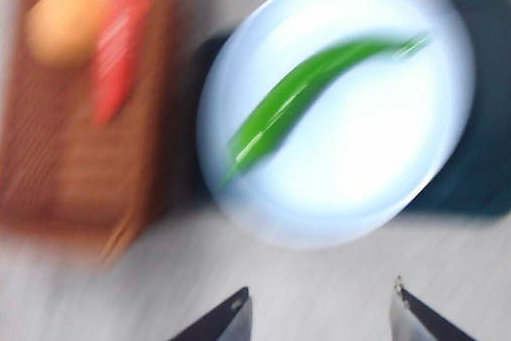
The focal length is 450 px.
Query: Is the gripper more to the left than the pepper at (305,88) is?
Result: no
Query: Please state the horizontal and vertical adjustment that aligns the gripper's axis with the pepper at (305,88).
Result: left: 0.5 in / up: 1.5 in
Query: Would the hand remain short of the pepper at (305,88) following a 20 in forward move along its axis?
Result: no
